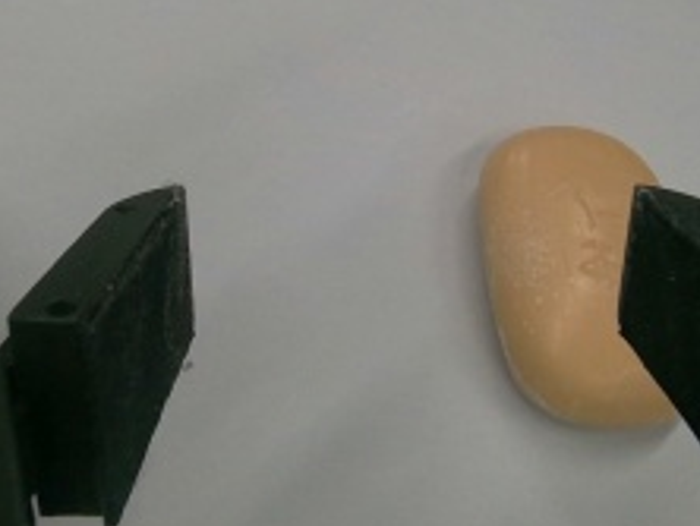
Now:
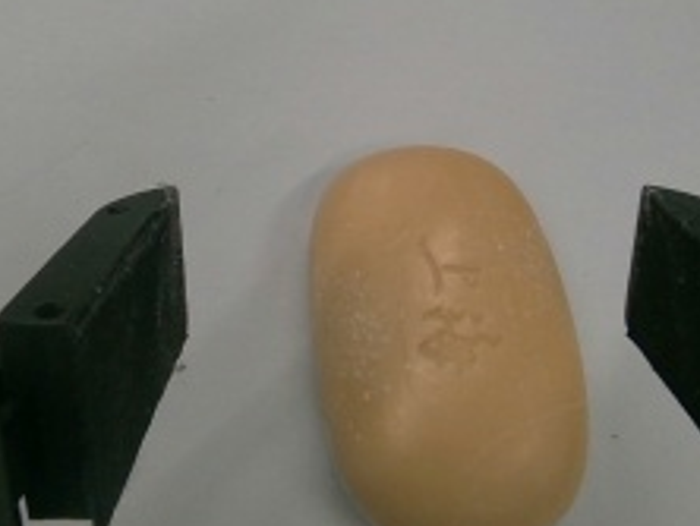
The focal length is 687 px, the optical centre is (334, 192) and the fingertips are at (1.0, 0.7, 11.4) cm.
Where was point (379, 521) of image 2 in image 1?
[547, 398]
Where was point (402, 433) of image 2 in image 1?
[567, 328]
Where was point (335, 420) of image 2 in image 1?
[511, 320]
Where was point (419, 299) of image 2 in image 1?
[577, 232]
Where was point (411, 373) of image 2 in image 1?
[574, 285]
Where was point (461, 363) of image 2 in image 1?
[612, 281]
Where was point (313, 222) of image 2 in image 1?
[481, 177]
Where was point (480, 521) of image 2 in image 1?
[627, 401]
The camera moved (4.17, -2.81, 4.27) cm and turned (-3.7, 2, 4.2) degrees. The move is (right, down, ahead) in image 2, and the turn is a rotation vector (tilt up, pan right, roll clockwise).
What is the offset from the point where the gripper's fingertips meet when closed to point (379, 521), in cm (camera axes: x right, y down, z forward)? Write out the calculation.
Same point in image 1: (547, 398)
Lens distortion: small
With the camera's turn undone = (547, 398) rotated by (3.7, -2, -4.2) degrees = (530, 334)
Parallax in y = 334 - 521 = -187 px
Pixels from centre = 334 - 192 = 142 px
Depth = (focal length · move down - pixels from centre · move ahead) / parallax = (687 · (-2.81) - 142 · 4.27) / (-187) = (-1930.47 - 606.34) / (-187) = -2536.81 / (-187) = 13.6 cm
Right of the camera = (x - centre x) · depth / focal length = (379 - 334) · 13.6 / 687 = 0.9 cm
Down from the camera = (y - centre y) · depth / focal length = (521 - 192) · 13.6 / 687 = 6.5 cm
Offset = (right, down, depth) - fingertips = (0.9, 6.5, 13.6) - (1.0, 0.7, 11.4) = (-0.1, 5.8, 2.2) cm
Between the fingers? no
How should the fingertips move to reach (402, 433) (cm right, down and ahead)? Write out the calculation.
Same point in image 1: (567, 328)
Lens distortion: small
With the camera's turn undone = (567, 328) rotated by (3.7, -2, -4.2) degrees = (546, 265)
Parallax in y = 265 - 433 = -168 px
Pixels from centre = 265 - 192 = 73 px
Depth = (focal length · move down - pixels from centre · move ahead) / parallax = (687 · (-2.81) - 73 · 4.27) / (-168) = (-1930.47 - 311.71) / (-168) = -2242.18 / (-168) = 13.3 cm
Right of the camera = (x - centre x) · depth / focal length = (402 - 334) · 13.3 / 687 = 1.3 cm
Down from the camera = (y - centre y) · depth / focal length = (433 - 192) · 13.3 / 687 = 4.7 cm
Offset = (right, down, depth) - fingertips = (1.3, 4.7, 13.3) - (1.0, 0.7, 11.4) = (0.3, 4.0, 1.9) cm
Between the fingers? no
